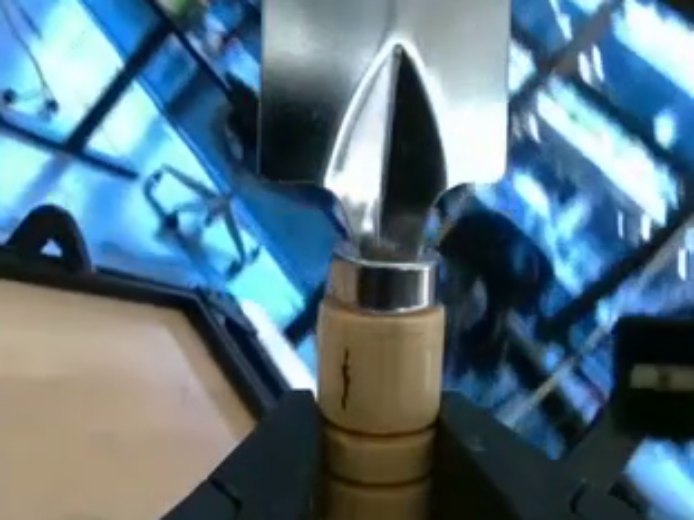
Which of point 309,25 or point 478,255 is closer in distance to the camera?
point 309,25

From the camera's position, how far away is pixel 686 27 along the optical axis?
3067mm

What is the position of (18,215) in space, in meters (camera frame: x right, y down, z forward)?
(-1.075, -0.146, 2.311)

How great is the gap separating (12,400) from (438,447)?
433 millimetres

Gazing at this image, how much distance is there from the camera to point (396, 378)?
92 millimetres

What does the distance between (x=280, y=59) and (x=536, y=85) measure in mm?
3420

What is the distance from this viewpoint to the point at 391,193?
9.1cm

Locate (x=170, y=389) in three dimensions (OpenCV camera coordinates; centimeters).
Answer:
(-15.0, 11.0, 60.1)

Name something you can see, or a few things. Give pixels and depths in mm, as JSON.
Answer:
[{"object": "wooden-handled trowel", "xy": [380, 155], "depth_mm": 91}]

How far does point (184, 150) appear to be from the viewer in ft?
12.023

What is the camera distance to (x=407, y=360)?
9.3cm

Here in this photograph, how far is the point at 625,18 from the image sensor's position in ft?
10.382

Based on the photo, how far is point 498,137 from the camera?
0.094m

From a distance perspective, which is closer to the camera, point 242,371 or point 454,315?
point 242,371

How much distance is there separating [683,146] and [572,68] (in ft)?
1.896

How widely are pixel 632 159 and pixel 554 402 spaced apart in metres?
1.086

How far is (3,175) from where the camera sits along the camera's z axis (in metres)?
2.422

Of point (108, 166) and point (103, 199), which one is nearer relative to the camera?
point (103, 199)
